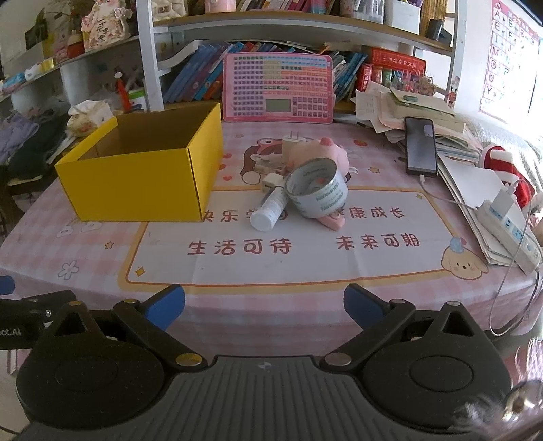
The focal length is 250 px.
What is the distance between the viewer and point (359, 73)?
66.2 centimetres

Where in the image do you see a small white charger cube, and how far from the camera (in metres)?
[272, 181], 0.397 metres

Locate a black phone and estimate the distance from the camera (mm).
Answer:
(421,146), 469 mm

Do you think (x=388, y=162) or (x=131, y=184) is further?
(x=388, y=162)

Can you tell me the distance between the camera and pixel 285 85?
0.642 meters

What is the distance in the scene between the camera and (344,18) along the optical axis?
49.2 cm

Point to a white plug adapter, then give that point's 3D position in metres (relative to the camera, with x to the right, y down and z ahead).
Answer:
(292,141), at (0.055, -0.159, 0.460)

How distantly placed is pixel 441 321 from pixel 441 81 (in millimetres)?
1123

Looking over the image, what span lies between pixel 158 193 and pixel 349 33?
2.869 feet

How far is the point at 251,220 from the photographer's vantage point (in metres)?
0.343

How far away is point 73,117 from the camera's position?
52.6 cm

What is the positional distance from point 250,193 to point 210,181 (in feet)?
0.232

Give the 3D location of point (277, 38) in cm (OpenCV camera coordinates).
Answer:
(4.8, -66.8, 72.5)

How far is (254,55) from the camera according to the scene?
61.3 centimetres

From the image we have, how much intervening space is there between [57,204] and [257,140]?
0.486m

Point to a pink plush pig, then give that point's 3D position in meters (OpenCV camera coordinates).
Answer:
(331, 153), at (0.108, -0.115, 0.383)

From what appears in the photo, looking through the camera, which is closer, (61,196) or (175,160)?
(175,160)

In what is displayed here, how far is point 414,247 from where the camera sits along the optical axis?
0.324 metres

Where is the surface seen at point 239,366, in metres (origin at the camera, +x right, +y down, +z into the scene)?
(-0.006, 0.034, 0.054)

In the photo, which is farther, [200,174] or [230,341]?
[200,174]

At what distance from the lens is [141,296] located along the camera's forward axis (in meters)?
0.268

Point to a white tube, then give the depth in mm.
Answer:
(270, 210), 336 mm
